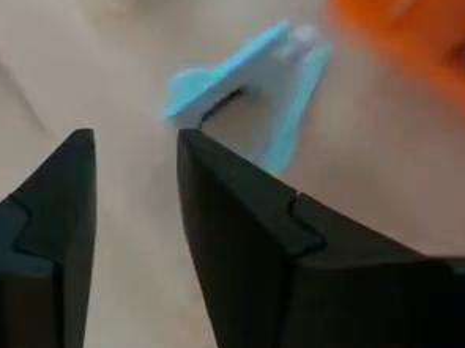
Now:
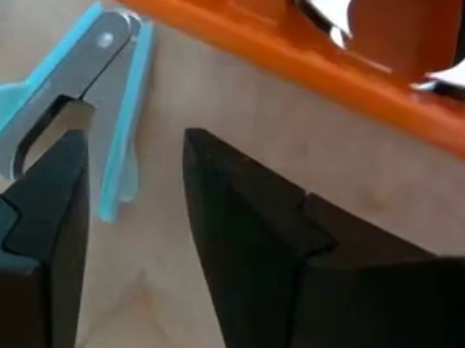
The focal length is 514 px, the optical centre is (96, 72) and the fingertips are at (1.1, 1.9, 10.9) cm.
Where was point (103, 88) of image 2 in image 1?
[275, 88]
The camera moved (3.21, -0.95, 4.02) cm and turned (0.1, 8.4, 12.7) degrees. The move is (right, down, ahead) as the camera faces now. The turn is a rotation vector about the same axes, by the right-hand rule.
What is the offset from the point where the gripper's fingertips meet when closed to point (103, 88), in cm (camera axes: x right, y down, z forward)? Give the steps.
In image 1: (275, 88)
Lens distortion: small
Without the rotation = (275, 88) rotated by (-0.1, -8.4, -12.7) degrees = (194, 58)
Parallax in x = 194 − 103 = 91 px
Pixels from centre = 194 − 96 = 98 px
Depth = (focal length × move right − pixels from centre × move ahead) / parallax = (514 × 3.21 − 98 × 4.02) / 91 = (1649.94 − 393.96) / 91 = 1255.98 / 91 = 13.8 cm
Right of the camera = (x − centre x) × depth / focal length = (103 − 96) × 13.8 / 514 = 0.2 cm
Down from the camera = (y − centre y) × depth / focal length = (88 − 72) × 13.8 / 514 = 0.4 cm
Offset = (right, down, depth) − fingertips = (0.2, 0.4, 13.8) − (1.1, 1.9, 10.9) = (-0.9, -1.5, 2.9) cm
Between the fingers? no
